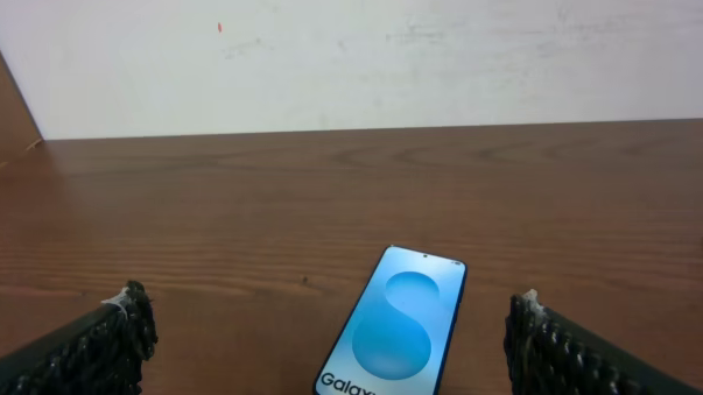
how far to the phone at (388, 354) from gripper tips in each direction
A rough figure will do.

Right by 4 centimeters, down by 15 centimeters, forward by 11 centimeters

